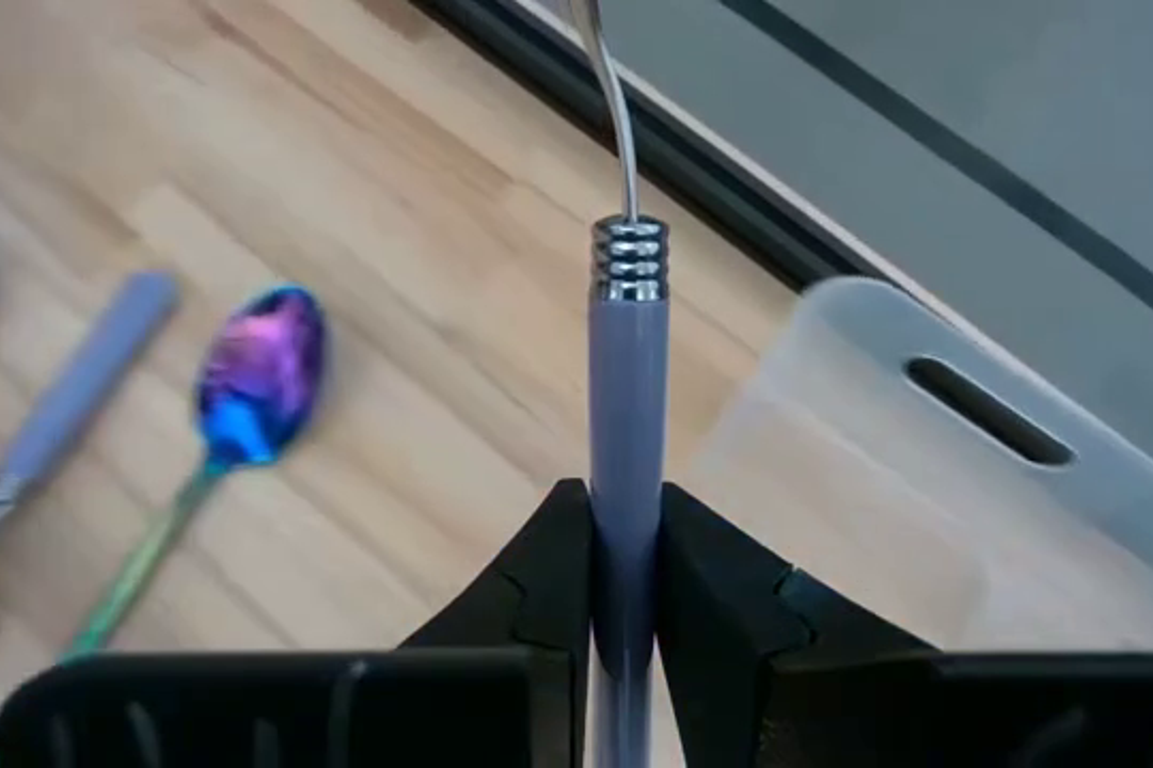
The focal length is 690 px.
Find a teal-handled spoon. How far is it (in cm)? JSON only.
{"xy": [265, 355], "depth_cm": 23.1}
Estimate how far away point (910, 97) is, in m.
1.281
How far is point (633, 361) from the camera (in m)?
0.084
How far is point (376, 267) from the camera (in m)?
0.273
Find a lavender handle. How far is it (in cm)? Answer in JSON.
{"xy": [133, 316], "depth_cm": 25.2}
